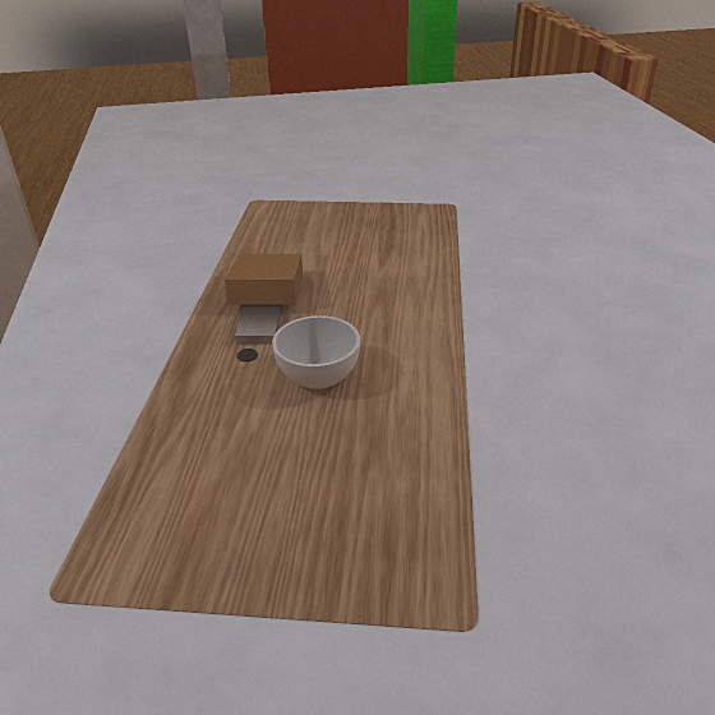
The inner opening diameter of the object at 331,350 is 8 centimeters.
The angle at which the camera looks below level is 37°.
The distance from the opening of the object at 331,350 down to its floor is 4 centimeters.
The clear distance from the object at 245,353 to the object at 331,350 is 4 centimeters.
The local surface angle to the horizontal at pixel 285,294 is 81°.
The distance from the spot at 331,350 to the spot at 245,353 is 9 centimeters.
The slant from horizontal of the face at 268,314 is 0°.
